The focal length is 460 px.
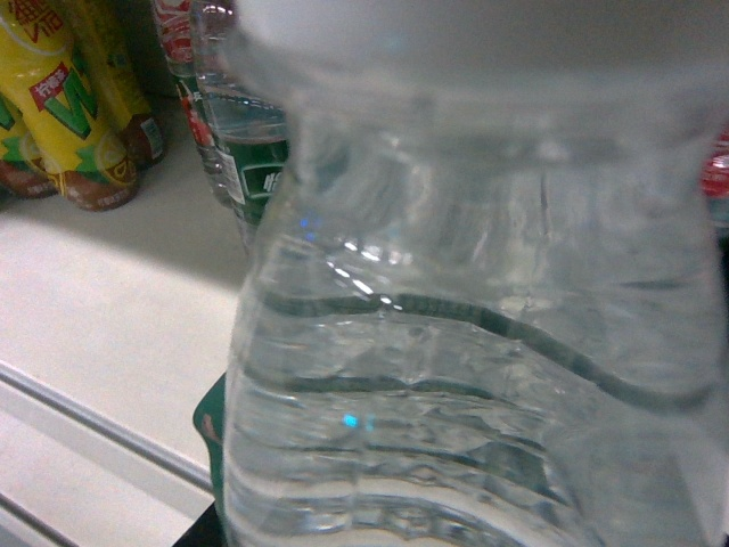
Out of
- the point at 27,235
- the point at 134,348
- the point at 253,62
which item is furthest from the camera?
the point at 27,235

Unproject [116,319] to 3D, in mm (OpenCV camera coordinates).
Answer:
(-179, 25, 315)

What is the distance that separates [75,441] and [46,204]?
0.884 ft

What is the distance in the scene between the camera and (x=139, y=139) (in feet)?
1.404

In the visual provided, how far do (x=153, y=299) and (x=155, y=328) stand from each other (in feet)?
0.100

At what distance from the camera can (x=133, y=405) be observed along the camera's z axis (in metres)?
0.265

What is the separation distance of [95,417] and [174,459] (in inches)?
2.43

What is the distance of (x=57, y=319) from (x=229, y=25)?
237 mm

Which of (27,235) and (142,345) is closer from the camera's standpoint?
(142,345)

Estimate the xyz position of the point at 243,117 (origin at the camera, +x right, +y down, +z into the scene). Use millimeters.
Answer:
(-68, -87, 236)

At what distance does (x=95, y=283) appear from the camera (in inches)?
13.47

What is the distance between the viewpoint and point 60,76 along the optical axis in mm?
329

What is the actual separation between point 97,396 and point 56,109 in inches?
8.82

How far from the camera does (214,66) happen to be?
0.226 m

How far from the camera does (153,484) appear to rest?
0.238 meters

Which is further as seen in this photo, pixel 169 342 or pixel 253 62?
pixel 169 342

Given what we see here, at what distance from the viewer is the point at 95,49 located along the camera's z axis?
0.368 m

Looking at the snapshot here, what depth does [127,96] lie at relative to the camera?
407 millimetres

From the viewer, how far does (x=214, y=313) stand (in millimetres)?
314

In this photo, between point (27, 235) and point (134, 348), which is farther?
point (27, 235)

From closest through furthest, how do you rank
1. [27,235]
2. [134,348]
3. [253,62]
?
[253,62], [134,348], [27,235]

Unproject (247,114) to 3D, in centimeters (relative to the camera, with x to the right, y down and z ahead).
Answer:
(-6.5, -8.8, 23.5)

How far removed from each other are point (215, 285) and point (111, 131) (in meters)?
0.176
